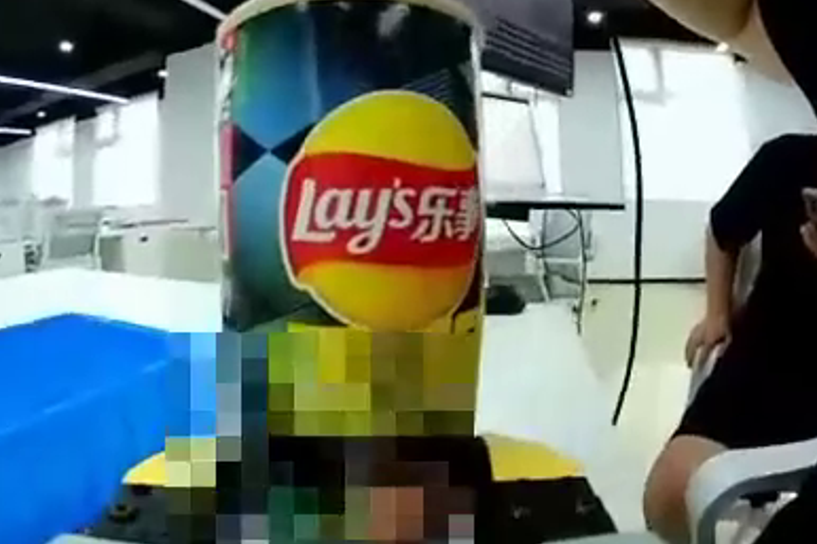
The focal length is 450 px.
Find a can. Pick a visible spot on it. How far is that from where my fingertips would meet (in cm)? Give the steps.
Where the fingertips would meet: pixel (346, 401), depth ≈ 12.4 cm
Can: pixel (350, 79), depth ≈ 8.1 cm
Forward = object depth − fingertip depth = 8.1 − 12.4 = -4.3 cm
Right of the fingertips ≈ 0.2 cm
Down from the fingertips ≈ -7.9 cm
Straight-line distance = √(forward² + right² + down²) = √((-4.3)² + 0.2² + (-7.9)²) = 9.0 cm
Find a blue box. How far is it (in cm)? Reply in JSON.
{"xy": [3, 434], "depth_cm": 12.8}
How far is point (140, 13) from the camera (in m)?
3.548
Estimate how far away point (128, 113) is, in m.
4.917
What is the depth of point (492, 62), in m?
0.885
